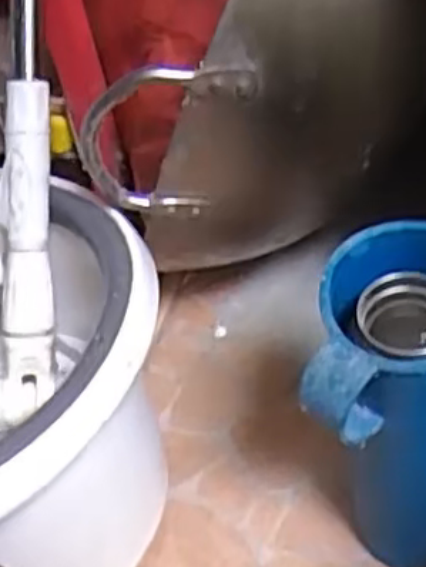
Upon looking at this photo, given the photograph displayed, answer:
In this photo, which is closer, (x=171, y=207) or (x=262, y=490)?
(x=171, y=207)

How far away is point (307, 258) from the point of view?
78.0cm

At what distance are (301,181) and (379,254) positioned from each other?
0.12m

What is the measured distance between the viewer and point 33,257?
57.3 cm

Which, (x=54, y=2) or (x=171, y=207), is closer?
(x=171, y=207)

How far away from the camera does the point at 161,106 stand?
61.7 cm

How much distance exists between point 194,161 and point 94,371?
0.13 m

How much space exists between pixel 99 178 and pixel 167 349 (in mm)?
248

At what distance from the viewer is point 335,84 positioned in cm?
54.3

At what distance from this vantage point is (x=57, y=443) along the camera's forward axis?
0.47 m

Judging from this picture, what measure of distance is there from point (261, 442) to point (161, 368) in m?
0.11

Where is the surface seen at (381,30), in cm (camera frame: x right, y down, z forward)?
(10.7, -16.1, 55.5)

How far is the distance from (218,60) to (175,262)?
0.21 m

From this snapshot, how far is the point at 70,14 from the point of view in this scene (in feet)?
2.24

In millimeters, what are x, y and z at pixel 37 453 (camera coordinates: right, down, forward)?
(-86, 82, 468)

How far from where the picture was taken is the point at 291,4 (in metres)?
0.49

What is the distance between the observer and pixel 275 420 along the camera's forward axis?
689mm

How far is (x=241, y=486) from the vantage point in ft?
2.17

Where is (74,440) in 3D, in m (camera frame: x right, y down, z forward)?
(-0.070, 0.078, 0.480)

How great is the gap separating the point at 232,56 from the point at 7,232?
188 mm
